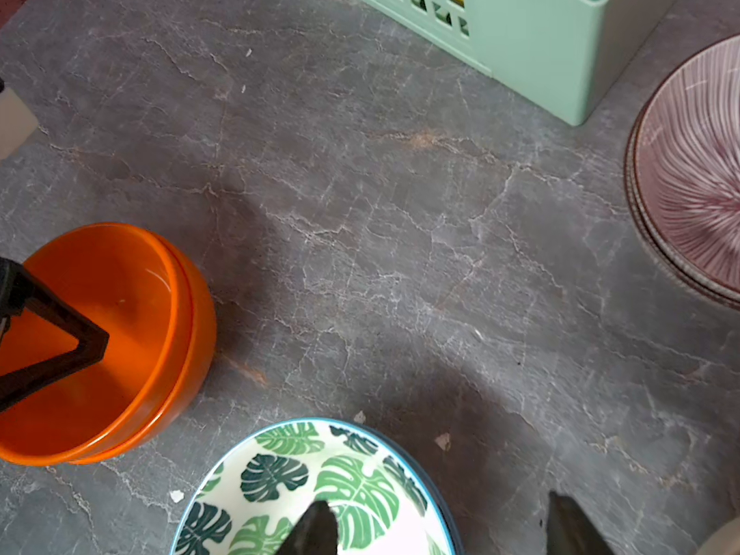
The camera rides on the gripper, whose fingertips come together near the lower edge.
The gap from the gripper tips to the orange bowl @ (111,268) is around 246 mm.
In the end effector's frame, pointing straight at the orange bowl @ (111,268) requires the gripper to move down.
